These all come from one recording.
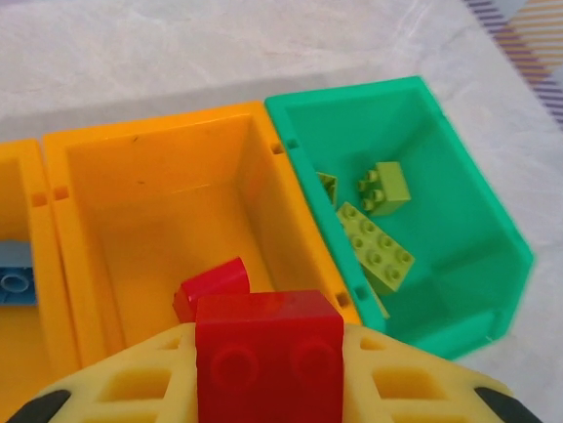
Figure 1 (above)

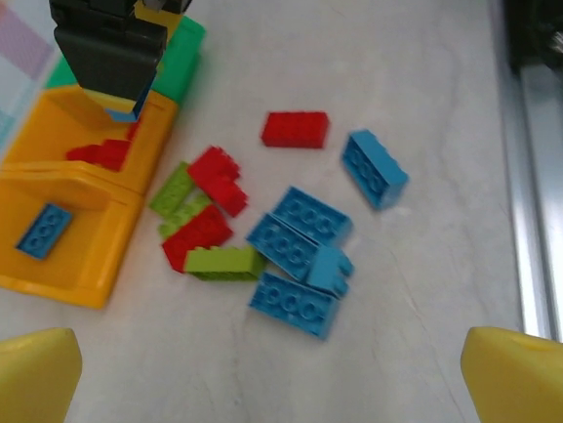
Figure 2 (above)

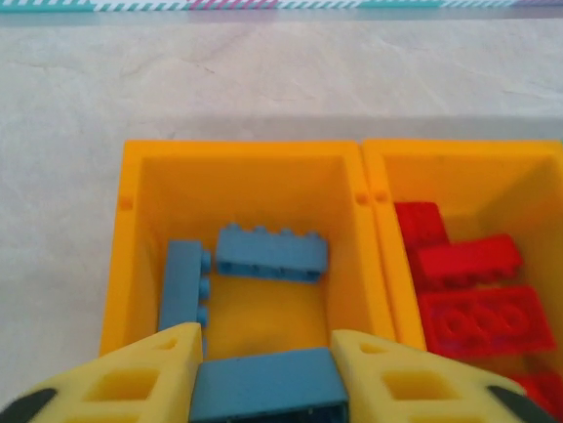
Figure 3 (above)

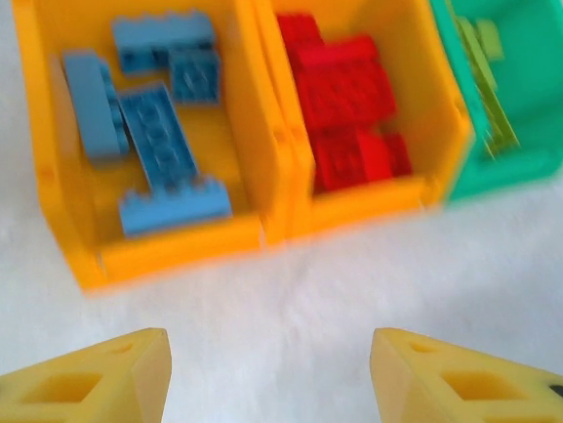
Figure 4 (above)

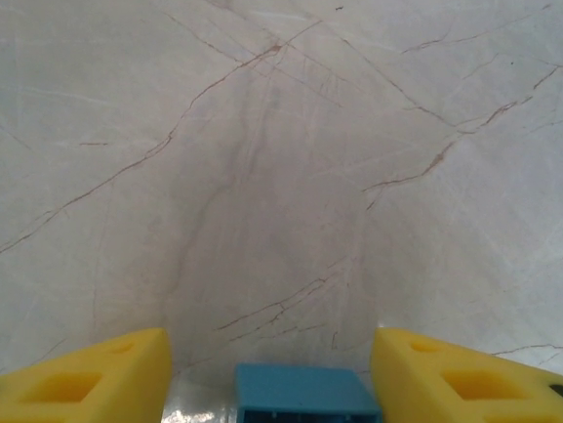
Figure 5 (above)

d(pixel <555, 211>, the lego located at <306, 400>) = 9.1cm
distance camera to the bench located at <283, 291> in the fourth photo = 26.9cm
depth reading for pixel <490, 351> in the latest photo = 11.4cm
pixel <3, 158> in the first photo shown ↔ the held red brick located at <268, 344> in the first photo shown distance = 17.1cm
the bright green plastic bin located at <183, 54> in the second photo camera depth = 46.2cm
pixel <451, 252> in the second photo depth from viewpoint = 29.1cm
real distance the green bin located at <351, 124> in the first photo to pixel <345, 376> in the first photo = 22.5cm
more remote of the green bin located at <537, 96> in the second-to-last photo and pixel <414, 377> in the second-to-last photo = the green bin located at <537, 96> in the second-to-last photo
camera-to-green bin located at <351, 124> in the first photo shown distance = 27.1cm
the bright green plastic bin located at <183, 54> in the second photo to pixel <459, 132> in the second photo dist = 32.7cm
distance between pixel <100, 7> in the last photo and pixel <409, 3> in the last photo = 8.1cm
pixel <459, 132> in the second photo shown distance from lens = 33.1cm
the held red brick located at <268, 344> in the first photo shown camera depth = 7.1cm
